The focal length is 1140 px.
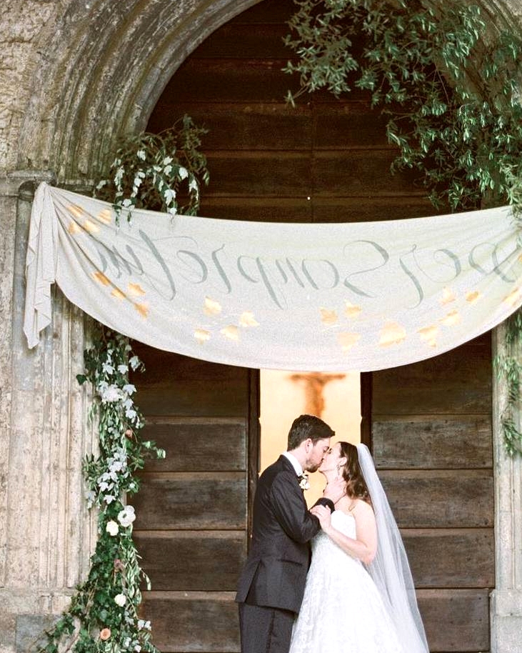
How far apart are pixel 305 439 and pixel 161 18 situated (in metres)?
2.46

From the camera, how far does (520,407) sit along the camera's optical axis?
5760 millimetres

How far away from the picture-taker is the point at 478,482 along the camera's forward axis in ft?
19.9

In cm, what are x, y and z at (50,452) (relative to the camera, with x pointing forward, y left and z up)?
(577, 106, -63)

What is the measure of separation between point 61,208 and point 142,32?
1089 mm

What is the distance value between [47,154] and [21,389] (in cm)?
121

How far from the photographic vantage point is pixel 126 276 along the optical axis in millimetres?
5741

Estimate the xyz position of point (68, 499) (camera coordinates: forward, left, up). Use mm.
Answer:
(5775, 972, -870)

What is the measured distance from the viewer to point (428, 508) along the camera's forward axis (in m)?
6.06

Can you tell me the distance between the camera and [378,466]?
20.0 ft

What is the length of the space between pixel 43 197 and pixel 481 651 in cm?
325

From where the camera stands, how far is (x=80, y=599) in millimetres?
5669

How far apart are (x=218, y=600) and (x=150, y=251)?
187 centimetres

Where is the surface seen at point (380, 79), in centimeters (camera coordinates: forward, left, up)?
(644, -68, 139)

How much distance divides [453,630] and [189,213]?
102 inches

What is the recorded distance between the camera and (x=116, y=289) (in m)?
5.73

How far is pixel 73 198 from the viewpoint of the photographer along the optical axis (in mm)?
5789

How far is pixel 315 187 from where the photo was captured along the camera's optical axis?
633cm
